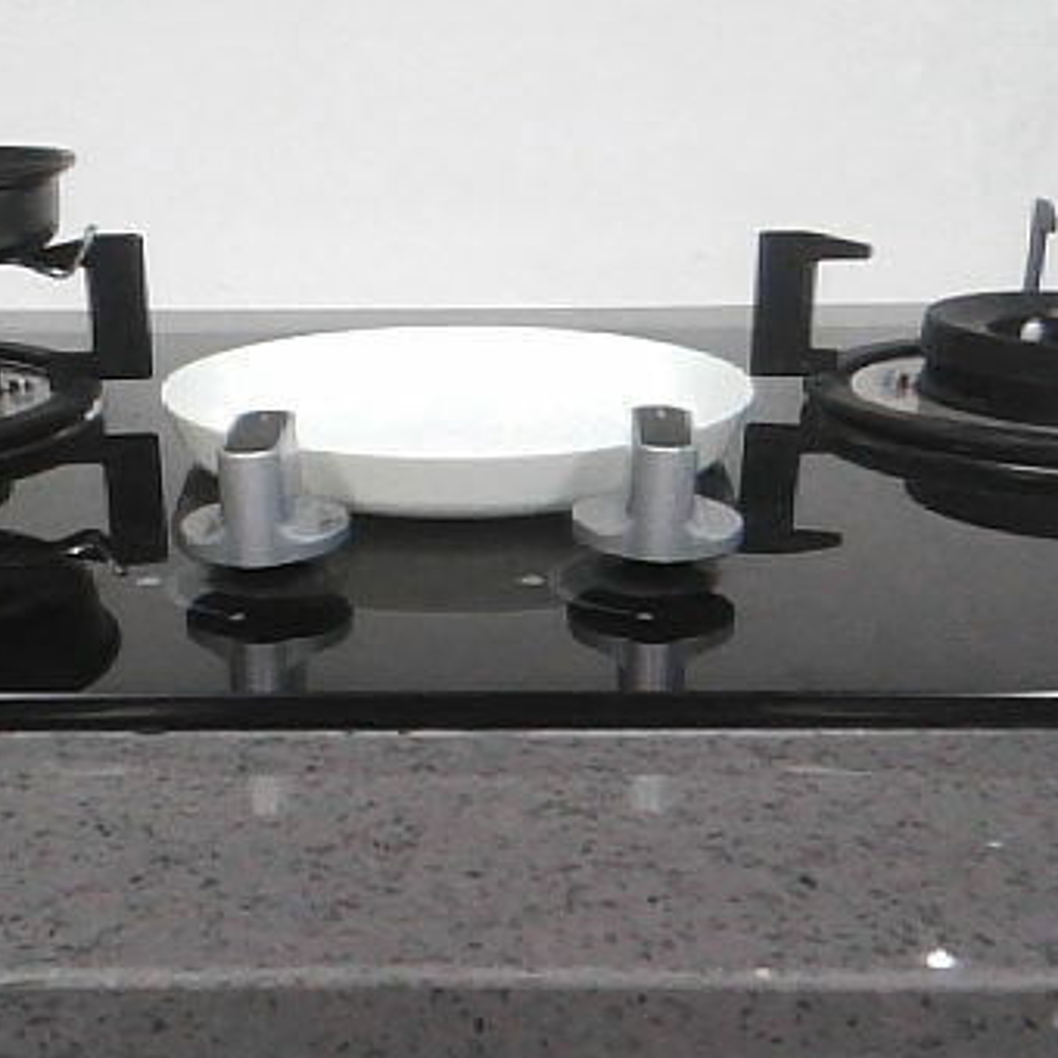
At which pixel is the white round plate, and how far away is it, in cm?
(452, 421), 27.1 cm
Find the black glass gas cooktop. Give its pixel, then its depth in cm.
(642, 602), 35.6 cm
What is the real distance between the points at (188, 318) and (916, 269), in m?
0.372
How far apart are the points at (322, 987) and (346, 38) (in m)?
0.627
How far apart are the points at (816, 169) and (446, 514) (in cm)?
45.5
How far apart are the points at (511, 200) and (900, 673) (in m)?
0.334
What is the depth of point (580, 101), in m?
0.748
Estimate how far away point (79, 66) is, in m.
0.749
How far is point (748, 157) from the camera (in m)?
0.756
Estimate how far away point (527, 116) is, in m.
0.750
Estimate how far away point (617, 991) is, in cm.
23.4
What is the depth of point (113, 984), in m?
0.236
